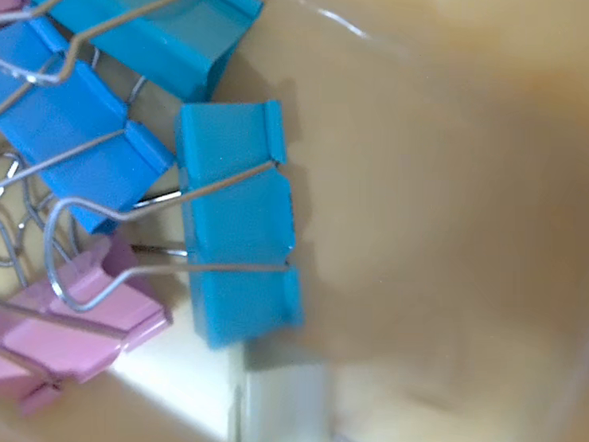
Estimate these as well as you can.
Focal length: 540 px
Query: Which is further off, the spot at pixel (371,429) or the spot at pixel (25,110)?
Result: The spot at pixel (371,429).
Query: From where this photo was taken, how far away is the spot at pixel (122,97)?
Result: 0.135 m.
Query: Estimate depth: the spot at pixel (150,358).
Result: 0.142 m.
Query: the spot at pixel (347,33) further than 0.3 m from cam
(Y/N)
Result: N.
Query: How far is the spot at pixel (263,346) from me, looking through this camera?
Result: 0.133 m.
Query: Please tell me the depth of the spot at pixel (37,342) as seen from the camera.
Result: 0.126 m.
